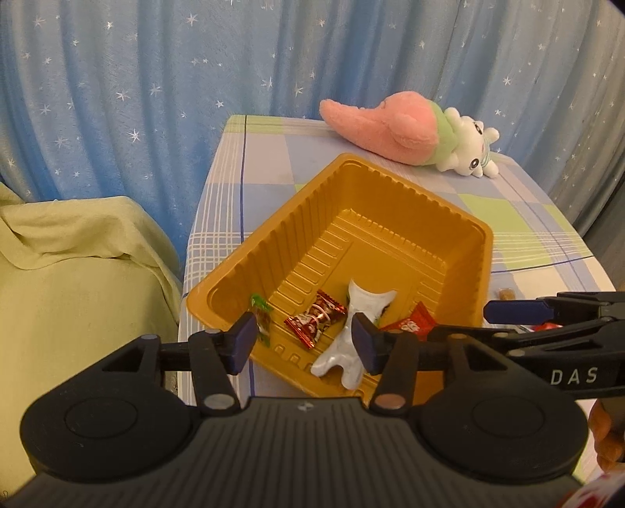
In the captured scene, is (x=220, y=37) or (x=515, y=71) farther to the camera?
(x=515, y=71)

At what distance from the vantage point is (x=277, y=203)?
0.377 meters

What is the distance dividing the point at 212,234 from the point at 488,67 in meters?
0.798

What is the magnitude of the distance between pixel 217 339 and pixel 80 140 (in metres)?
0.831

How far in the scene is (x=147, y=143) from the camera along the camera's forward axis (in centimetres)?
61.7

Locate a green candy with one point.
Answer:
(261, 313)

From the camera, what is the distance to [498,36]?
0.481 metres

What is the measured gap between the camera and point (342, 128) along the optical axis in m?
0.491

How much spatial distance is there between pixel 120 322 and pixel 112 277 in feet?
0.461

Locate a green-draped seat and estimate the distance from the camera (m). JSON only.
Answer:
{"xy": [78, 281], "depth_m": 0.602}

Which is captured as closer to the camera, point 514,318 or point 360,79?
point 514,318

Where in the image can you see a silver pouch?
(345, 342)

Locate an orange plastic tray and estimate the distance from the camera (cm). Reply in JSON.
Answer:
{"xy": [395, 188], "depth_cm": 33.6}

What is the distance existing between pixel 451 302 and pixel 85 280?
2.654ft

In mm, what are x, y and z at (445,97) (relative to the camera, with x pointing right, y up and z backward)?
(361, 386, -613)

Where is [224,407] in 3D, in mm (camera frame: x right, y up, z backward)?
(-19, -36, -58)

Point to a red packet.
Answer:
[410, 322]

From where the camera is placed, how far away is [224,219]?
0.341 meters

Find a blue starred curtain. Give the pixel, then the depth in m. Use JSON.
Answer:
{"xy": [156, 78], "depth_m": 0.516}

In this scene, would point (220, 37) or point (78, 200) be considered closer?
point (220, 37)

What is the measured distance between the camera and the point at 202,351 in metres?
0.085

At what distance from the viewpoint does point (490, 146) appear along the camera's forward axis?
0.702 meters

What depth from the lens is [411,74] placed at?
1.757 ft
